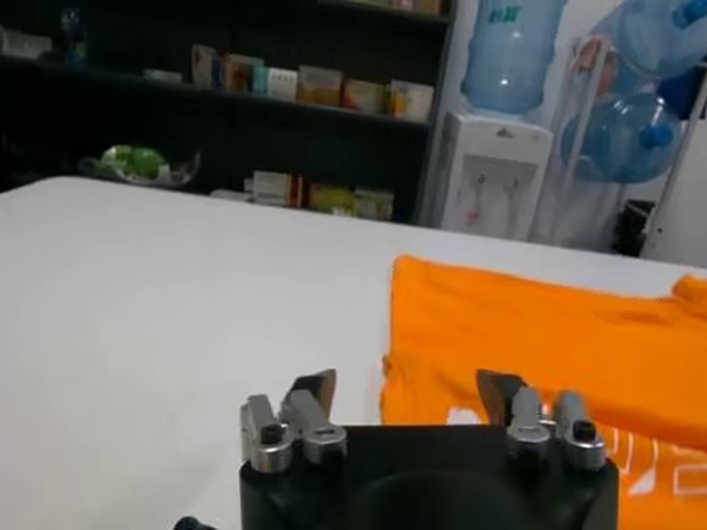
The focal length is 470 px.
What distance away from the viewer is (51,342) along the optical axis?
32.4 cm

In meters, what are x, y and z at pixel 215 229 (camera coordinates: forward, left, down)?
(0.543, 0.154, -0.039)

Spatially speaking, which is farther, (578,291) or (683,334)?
(578,291)

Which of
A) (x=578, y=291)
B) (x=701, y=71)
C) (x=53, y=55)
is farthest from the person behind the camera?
(x=53, y=55)

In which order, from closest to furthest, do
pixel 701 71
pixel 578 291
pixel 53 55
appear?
pixel 578 291 → pixel 701 71 → pixel 53 55

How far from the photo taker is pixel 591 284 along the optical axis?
524mm

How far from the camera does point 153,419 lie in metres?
0.267

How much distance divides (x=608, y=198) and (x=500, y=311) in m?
1.673

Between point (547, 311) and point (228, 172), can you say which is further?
point (228, 172)

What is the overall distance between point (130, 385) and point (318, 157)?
1584 millimetres

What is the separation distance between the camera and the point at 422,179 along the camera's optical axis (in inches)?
66.74

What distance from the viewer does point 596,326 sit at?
42.3 centimetres

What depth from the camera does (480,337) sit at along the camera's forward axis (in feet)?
1.251

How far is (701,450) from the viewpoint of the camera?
0.269m

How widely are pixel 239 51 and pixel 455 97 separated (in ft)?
2.572

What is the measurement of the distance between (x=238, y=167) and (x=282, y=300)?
5.023 feet

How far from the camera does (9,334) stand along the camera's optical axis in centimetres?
32.6

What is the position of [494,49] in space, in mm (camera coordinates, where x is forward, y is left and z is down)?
(1390, -424, -645)

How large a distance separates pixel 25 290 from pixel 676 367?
0.521 m

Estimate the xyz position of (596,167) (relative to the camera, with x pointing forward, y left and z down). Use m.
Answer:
(1.451, -0.777, -0.310)

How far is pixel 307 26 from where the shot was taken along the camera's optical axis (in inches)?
65.88

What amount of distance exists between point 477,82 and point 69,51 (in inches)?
50.80
